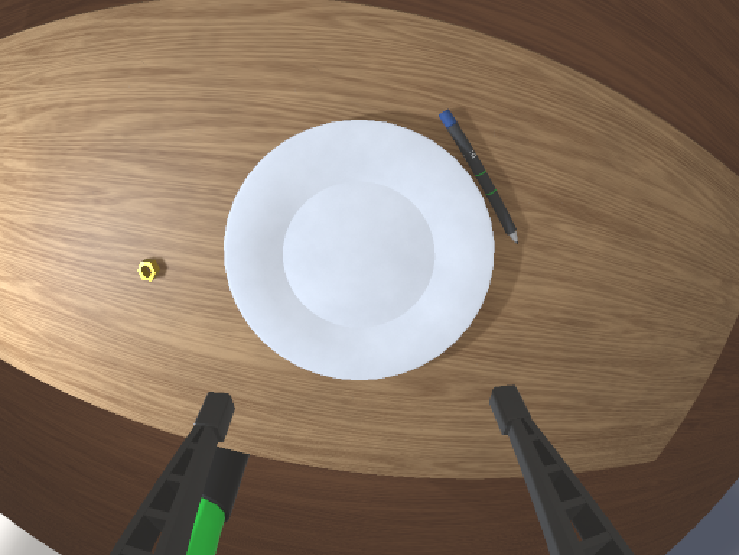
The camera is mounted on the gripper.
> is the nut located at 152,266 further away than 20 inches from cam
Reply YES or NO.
NO
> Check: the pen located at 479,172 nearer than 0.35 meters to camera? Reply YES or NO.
YES
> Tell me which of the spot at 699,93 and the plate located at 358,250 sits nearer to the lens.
the plate located at 358,250
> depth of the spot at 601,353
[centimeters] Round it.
35 centimeters
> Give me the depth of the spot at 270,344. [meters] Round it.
0.31 meters
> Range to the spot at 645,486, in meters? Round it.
1.48 meters
